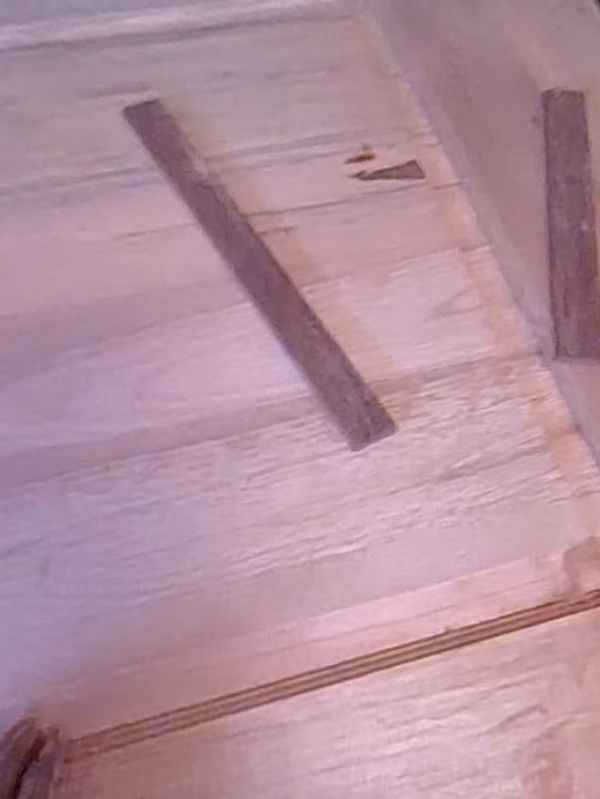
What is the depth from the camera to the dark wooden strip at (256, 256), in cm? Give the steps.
Edge pixels: (132, 103), (379, 441)
Physical span across the line of sight ≈ 32.3 cm
Span in the image = √((379 - 132)² + (441 - 103)²) = 419 px
Focal length ≈ 670 px
Depth = focal length · physical span / span in the image = 670 · 32.3 / 419 = 51.6 cm
